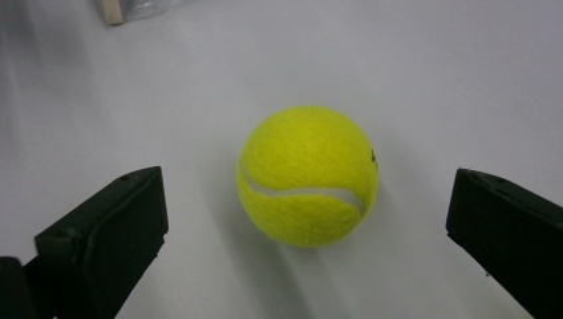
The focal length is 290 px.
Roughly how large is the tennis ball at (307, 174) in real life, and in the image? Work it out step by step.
Real size ≈ 5.9 cm
Endpoints: (307, 106), (307, 246)
Size in the image = 246 − 106 = 140 px
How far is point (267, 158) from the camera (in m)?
0.114
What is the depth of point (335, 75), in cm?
20.5
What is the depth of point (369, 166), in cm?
11.8
